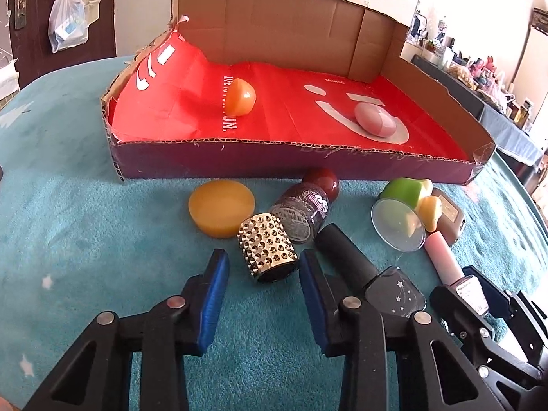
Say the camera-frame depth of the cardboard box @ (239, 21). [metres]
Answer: Roughly 0.283 m.
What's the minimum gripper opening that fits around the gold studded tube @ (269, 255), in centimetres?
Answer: Something like 2.3 cm.
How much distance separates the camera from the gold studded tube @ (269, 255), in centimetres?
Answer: Approximately 10.9 cm.
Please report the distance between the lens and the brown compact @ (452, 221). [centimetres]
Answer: Depth: 14.8 cm.
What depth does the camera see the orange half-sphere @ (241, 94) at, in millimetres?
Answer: Maybe 204 mm.
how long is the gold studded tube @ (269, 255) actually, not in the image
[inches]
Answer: I'd say 1.4 in.
